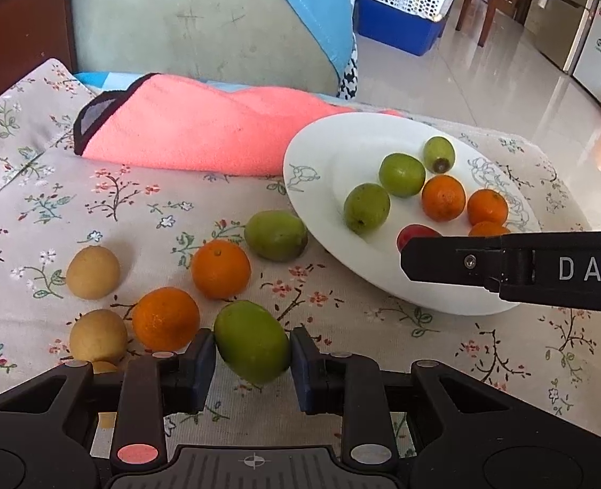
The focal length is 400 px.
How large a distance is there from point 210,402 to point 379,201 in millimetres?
150

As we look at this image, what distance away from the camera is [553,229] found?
12.37 inches

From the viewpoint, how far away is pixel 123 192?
25.2cm

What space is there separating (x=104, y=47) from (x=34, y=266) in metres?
0.323

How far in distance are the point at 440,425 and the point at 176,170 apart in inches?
10.09

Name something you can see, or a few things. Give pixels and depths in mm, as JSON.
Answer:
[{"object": "folded pink towel", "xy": [197, 134], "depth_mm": 277}, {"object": "green fruit", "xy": [252, 340], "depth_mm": 138}, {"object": "plate", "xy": [324, 150], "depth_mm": 295}]

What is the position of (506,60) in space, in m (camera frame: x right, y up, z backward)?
(1.307, 1.115, -2.047)

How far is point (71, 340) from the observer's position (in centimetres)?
15.7

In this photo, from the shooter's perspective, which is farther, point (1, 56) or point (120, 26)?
point (120, 26)

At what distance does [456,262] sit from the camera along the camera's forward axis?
0.144 m

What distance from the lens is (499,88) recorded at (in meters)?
1.602

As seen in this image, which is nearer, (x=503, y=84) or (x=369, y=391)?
(x=369, y=391)

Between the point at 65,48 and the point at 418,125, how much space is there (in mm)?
392

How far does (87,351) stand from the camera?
6.05 inches

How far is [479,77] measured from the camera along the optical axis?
1635 mm

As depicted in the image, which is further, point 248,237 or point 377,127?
point 377,127

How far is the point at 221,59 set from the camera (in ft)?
1.312

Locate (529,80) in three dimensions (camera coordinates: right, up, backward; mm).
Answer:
(1342, 922, -1882)
